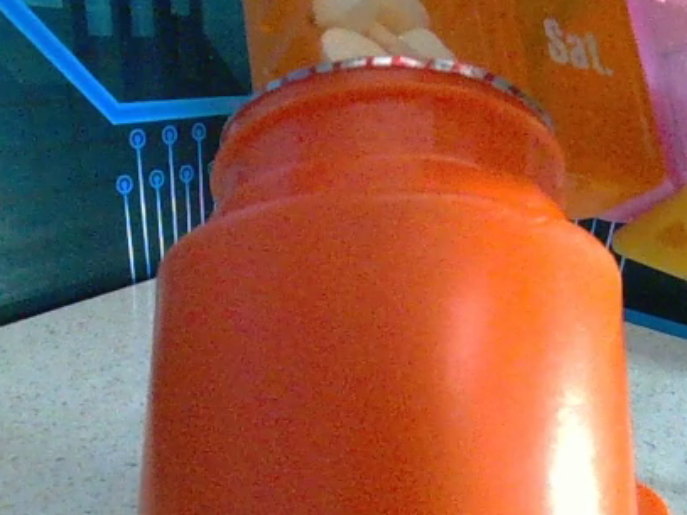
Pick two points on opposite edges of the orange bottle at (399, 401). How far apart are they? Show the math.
Physical span ≈ 4.6 cm
Edge pixels: (151, 401), (628, 401)
Span in the image = 628 − 151 = 477 px
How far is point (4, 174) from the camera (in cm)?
50.4
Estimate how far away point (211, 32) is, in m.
0.63
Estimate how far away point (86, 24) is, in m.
0.52
